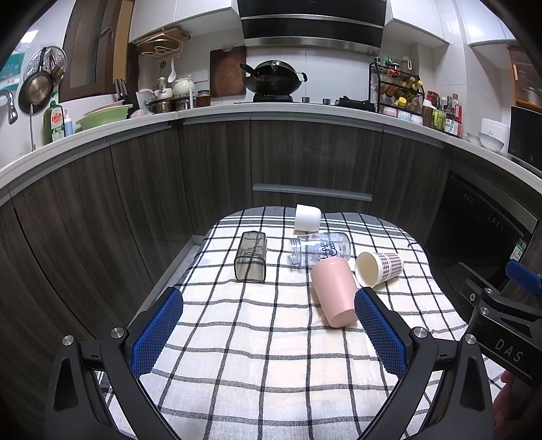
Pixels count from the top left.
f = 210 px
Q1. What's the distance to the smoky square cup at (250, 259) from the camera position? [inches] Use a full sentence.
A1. The smoky square cup at (250, 259) is at a depth of 14.6 in.

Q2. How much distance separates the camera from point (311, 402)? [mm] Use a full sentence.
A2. Point (311, 402) sits 199 mm from the camera.

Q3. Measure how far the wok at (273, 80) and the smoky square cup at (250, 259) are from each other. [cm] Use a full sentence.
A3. A string stretched from the wok at (273, 80) to the smoky square cup at (250, 259) would measure 94.2 cm.

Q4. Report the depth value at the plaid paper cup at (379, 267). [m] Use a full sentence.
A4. The plaid paper cup at (379, 267) appears at a camera distance of 0.345 m.

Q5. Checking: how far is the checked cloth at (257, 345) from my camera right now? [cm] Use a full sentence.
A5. The checked cloth at (257, 345) sits 28.2 cm from the camera.

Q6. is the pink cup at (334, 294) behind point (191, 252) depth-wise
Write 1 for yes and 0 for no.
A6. 0

